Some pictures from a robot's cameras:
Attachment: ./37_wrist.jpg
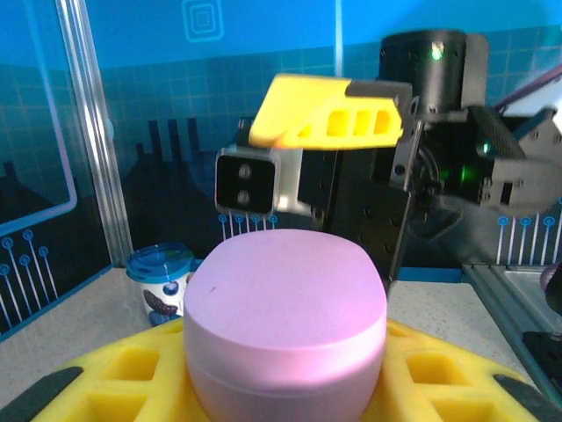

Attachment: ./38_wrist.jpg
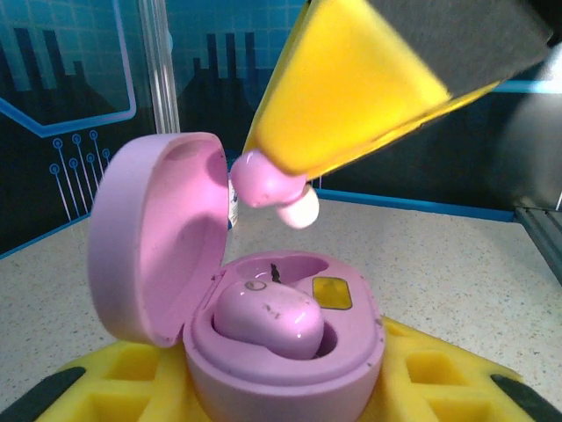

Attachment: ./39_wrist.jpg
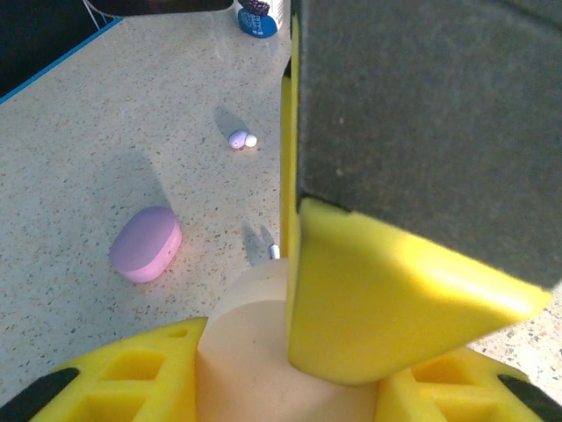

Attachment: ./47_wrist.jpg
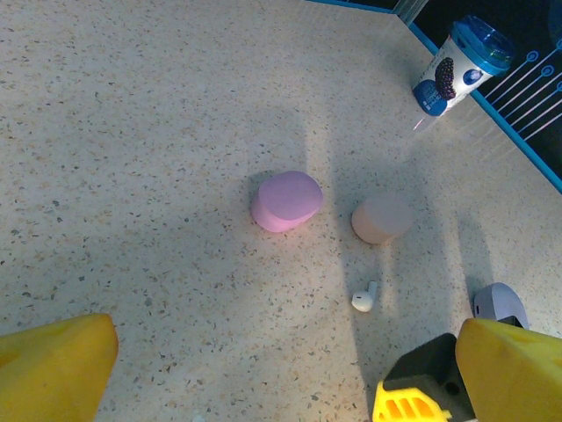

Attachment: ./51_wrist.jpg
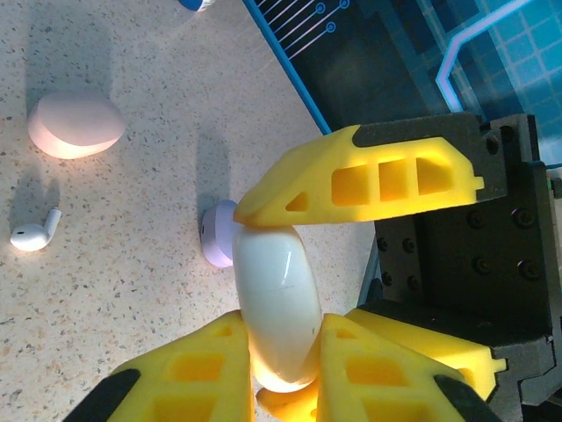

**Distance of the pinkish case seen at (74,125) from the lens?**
217 mm

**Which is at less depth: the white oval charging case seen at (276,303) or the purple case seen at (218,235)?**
the white oval charging case

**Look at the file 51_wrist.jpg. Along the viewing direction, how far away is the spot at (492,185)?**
99 mm

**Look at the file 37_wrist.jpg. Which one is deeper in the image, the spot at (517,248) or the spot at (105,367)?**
the spot at (517,248)

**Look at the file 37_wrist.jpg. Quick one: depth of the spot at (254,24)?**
601 mm

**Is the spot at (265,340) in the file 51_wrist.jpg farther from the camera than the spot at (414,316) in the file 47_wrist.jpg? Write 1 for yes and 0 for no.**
0

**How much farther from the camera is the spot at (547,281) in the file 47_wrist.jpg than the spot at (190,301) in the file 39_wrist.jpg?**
151 mm

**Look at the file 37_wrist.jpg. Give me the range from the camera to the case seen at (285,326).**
59 mm

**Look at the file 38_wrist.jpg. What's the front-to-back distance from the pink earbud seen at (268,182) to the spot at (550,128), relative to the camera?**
475 mm

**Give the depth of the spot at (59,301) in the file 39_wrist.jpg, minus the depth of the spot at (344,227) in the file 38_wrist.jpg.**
-295 mm

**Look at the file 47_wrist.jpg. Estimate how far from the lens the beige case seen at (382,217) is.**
293 mm

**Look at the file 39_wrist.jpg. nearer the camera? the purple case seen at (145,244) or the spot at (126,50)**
the purple case seen at (145,244)

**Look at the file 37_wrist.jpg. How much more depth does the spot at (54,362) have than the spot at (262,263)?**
374 mm

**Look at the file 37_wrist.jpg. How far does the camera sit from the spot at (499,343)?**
431 mm

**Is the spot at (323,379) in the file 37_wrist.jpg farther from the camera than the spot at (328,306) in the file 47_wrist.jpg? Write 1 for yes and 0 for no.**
0

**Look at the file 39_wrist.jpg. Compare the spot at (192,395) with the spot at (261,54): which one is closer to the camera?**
the spot at (192,395)

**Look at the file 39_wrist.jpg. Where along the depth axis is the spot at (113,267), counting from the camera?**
243 mm

